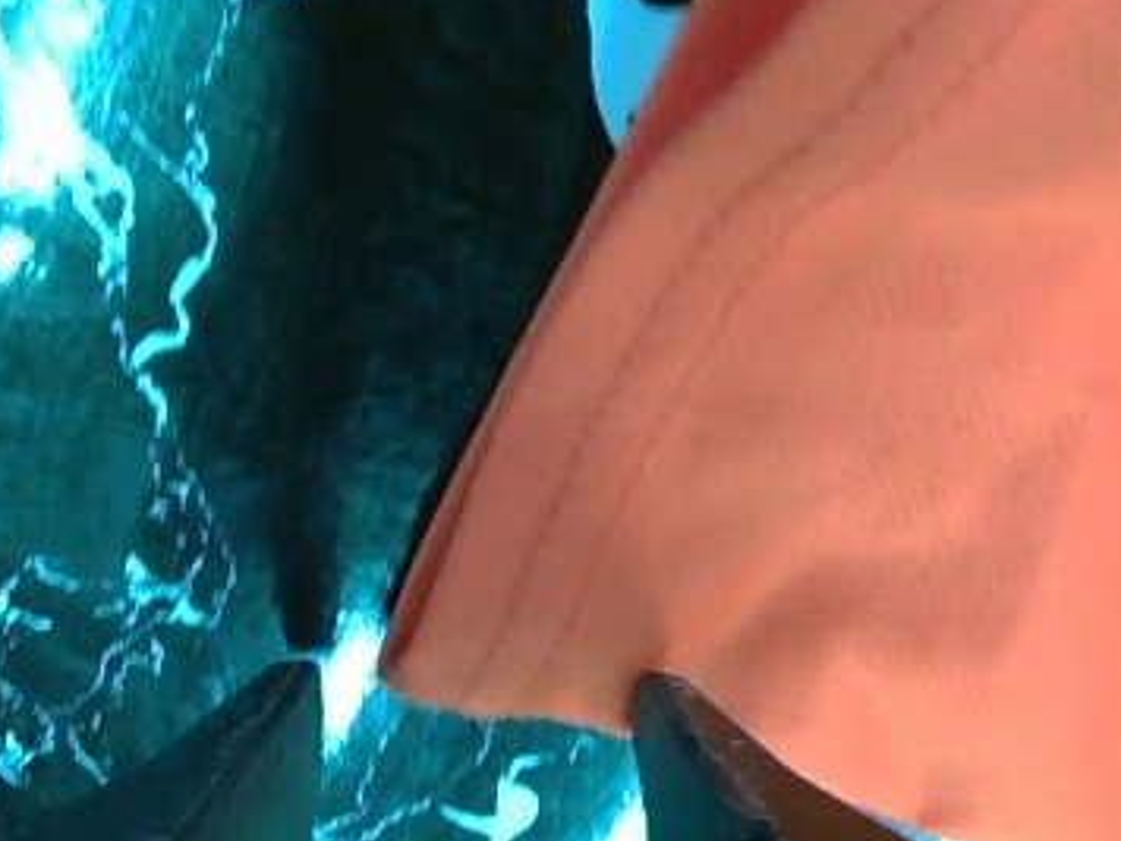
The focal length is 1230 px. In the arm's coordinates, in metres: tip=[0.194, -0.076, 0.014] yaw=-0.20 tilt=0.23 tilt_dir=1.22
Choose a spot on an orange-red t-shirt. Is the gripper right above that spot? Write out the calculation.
Orange-red t-shirt: at (996, 398)
Going straight down, the gripper lands at: (477, 709)
Offset right in the image: about 0.053 m
Offset up in the image: about 0.043 m
Image right, in the arm's axes = (cos(yaw), sin(yaw)) = (cos(-0.20), sin(-0.20)) = (0.980, -0.199)
Image up, in the arm's axes = (-sin(yaw), cos(yaw)) = (0.199, 0.980)
Move = offset right * image right + offset up * image up = 0.053 * (0.980, -0.199) + 0.043 * (0.199, 0.980) = (0.060, 0.032) m
Goal = tip + move = (0.194, -0.076) + (0.060, 0.032) = (0.254, -0.044) m
Distance to move = sqrt(0.060^2 + 0.032^2) = 0.068 m
Lined up (within 0.02 m)? 0.068 >= 0.02, so no
